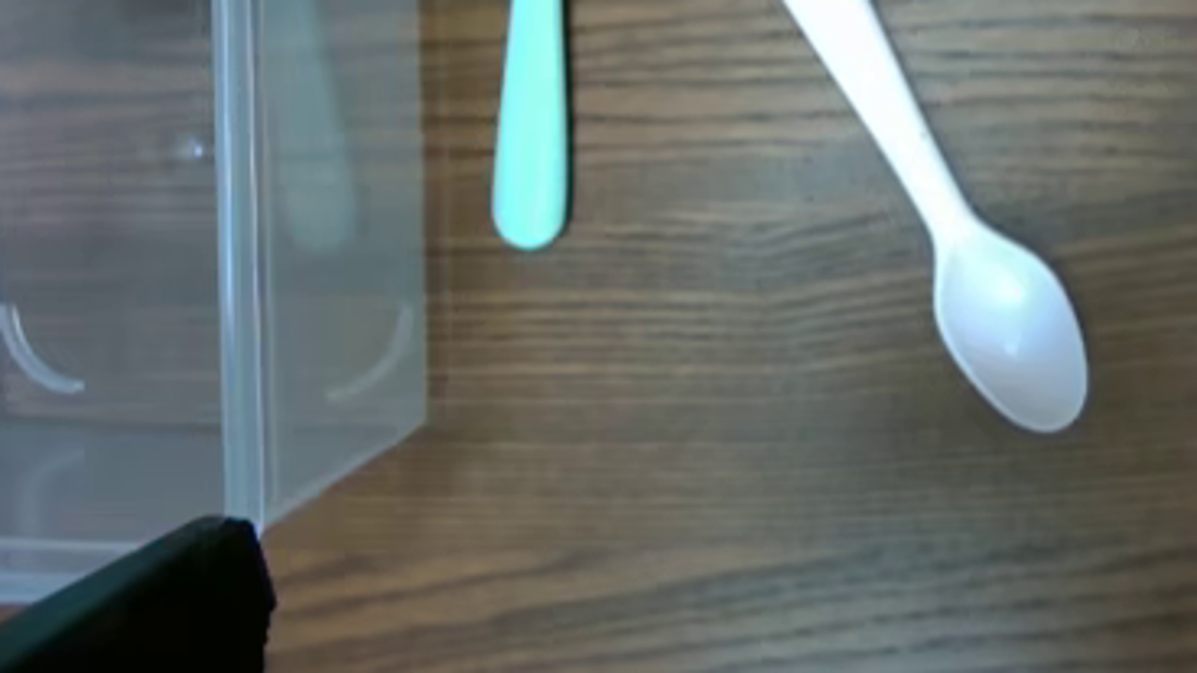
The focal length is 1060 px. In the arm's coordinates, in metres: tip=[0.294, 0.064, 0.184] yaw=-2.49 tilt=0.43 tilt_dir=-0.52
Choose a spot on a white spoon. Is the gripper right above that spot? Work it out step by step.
White spoon: at (1003, 307)
Where the gripper would land: (881, 301)
Error right in the image ≈ 0.032 m
Error up in the image ≈ 0.001 m
Image right, in the arm's axes = (cos(yaw), sin(yaw)) = (cos(-2.49), sin(-2.49)) = (-0.795, -0.606)
Image up, in the arm's axes = (-sin(yaw), cos(yaw)) = (0.606, -0.795)
Move = error right × image right + error up × image up = 0.032 × (-0.795, -0.606) + 0.001 × (0.606, -0.795) = (-0.025, -0.020) m
Target = tip + move = (0.294, 0.064) + (-0.025, -0.020) = (0.269, 0.044) m
Length of the move = √((-0.025)² + (-0.020)²) = 0.032 m
Lined up (within 0.02 m)? 0.032 ≥ 0.02, so no
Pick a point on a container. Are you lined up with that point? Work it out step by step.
Container: at (144, 310)
Where the gripper would land: (881, 301)
Error right in the image ≈ -0.231 m
Error up in the image ≈ -0.010 m
Image right, in the arm's axes = (cos(yaw), sin(yaw)) = (cos(-2.49), sin(-2.49)) = (-0.795, -0.606)
Image up, in the arm's axes = (-sin(yaw), cos(yaw)) = (0.606, -0.795)
Move = error right × image right + error up × image up = -0.231 × (-0.795, -0.606) + (-0.010) × (0.606, -0.795) = (0.178, 0.148) m
Target = tip + move = (0.294, 0.064) + (0.178, 0.148) = (0.472, 0.212) m
Length of the move = √(0.178² + 0.148²) = 0.231 m
Lined up (within 0.02 m)? 0.231 ≥ 0.02, so no
